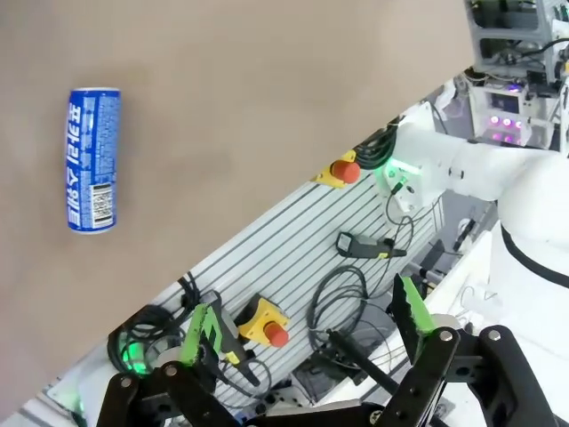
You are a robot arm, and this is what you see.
Along the viewing direction, how far away is the spot at pixel (413, 190) in m? Round it. Use a full sentence.
Answer:
Seen from the camera, the spot at pixel (413, 190) lies at a depth of 0.70 m.
Along the viewing direction, how far away is the spot at pixel (518, 377) in m? Round it. Use a full sentence.
Answer:
Seen from the camera, the spot at pixel (518, 377) lies at a depth of 0.07 m.
Along the viewing direction, how far away is the spot at pixel (45, 275) in m? Round it. Use a full sentence.
Answer:
Seen from the camera, the spot at pixel (45, 275) lies at a depth of 0.29 m.
Along the viewing direction, how far away is the spot at pixel (442, 63) in m? Round it. Use a full sentence.
Answer:
Seen from the camera, the spot at pixel (442, 63) lies at a depth of 0.52 m.
Along the viewing direction, how far away is the spot at pixel (346, 17) in m? Round it. Use a full sentence.
Answer:
Seen from the camera, the spot at pixel (346, 17) lies at a depth of 0.38 m.
